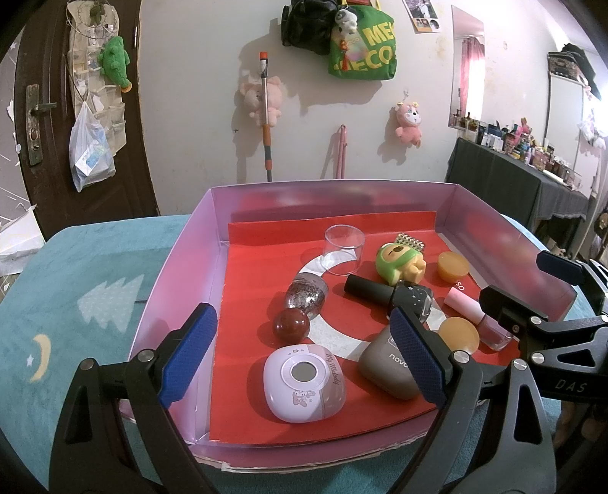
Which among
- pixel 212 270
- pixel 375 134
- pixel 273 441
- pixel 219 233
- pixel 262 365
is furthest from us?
pixel 375 134

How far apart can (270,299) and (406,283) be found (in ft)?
0.39

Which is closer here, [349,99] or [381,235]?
[381,235]

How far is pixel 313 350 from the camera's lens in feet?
0.44

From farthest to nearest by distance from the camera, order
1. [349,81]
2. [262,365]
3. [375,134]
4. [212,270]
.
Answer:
[375,134]
[349,81]
[212,270]
[262,365]

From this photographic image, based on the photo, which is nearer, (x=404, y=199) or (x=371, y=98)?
(x=404, y=199)

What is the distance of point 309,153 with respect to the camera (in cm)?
114.4

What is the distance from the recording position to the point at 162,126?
95.7cm

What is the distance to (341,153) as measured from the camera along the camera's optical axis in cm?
113.0

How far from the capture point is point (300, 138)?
1095mm

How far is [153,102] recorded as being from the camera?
881mm

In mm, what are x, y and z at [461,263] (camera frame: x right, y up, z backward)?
(169, -18, -212)

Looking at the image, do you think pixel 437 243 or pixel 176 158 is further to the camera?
pixel 176 158

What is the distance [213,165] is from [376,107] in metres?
0.91

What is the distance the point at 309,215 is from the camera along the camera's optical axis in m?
0.25

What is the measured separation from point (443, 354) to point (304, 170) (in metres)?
1.21

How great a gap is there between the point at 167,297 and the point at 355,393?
13.3 cm

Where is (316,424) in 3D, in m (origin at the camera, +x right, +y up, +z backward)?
(0.008, -0.107, -0.113)

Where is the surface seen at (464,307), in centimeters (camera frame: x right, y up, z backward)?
(14.0, -5.3, -16.6)

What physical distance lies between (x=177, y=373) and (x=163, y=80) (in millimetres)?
1364

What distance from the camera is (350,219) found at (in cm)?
26.2

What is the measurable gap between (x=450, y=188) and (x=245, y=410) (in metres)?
0.33

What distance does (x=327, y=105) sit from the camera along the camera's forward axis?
40.02 inches
